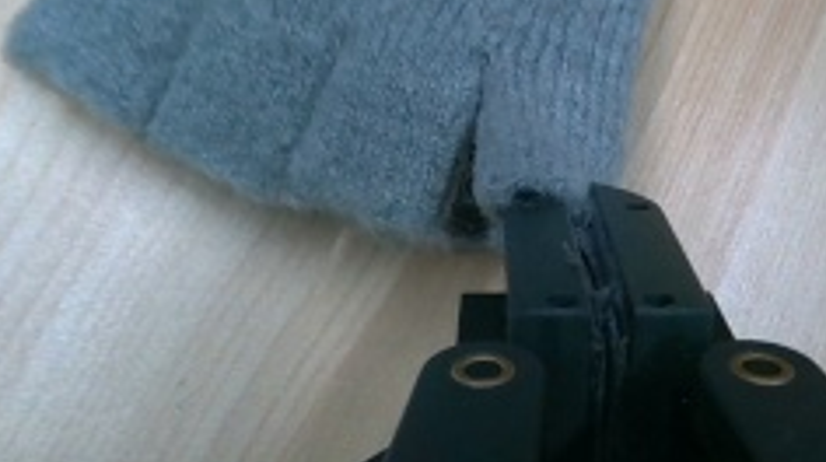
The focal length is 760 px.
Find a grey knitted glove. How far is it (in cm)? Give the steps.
Pixel: (341, 12)
Opposite edges: (12, 42), (635, 42)
Size in the image = 635 - 12 = 623 px
True size ≈ 10.0 cm
Depth = focal length * true size / size in the image = 760 * 10.0 / 623 = 12.2 cm
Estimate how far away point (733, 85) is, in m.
0.14
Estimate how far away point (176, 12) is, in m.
0.12
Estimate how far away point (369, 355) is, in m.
0.12
